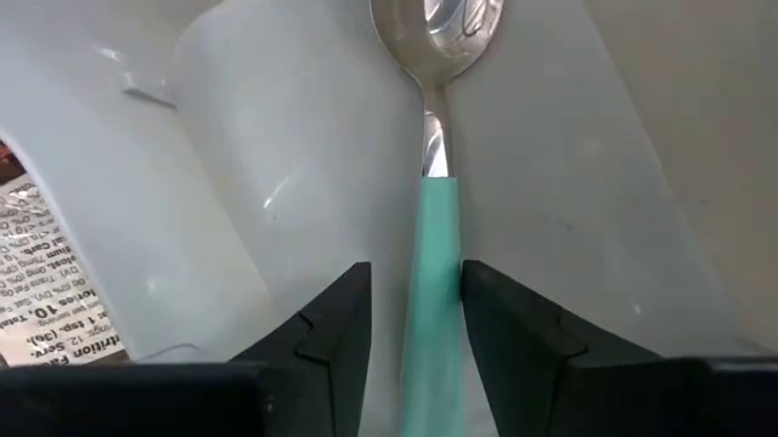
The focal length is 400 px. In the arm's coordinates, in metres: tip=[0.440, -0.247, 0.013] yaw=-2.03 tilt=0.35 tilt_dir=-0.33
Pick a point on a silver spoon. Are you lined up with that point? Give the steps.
Silver spoon: at (435, 32)
Where the gripper would land: (425, 284)
Offset right in the picture ≈ 0.003 m
Offset up in the picture ≈ 0.068 m
Picture right, in the arm's axes = (cos(yaw), sin(yaw)) = (cos(-2.03), sin(-2.03)) = (-0.443, -0.896)
Picture up, in the arm's axes = (-sin(yaw), cos(yaw)) = (0.896, -0.443)
Move = offset right × picture right + offset up × picture up = 0.003 × (-0.443, -0.896) + 0.068 × (0.896, -0.443) = (0.060, -0.033) m
Goal = tip + move = (0.440, -0.247) + (0.060, -0.033) = (0.500, -0.280) m
Length of the move = √(0.060² + (-0.033)²) = 0.068 m
Lined up (within 0.02 m)? 0.068 ≥ 0.02, so no
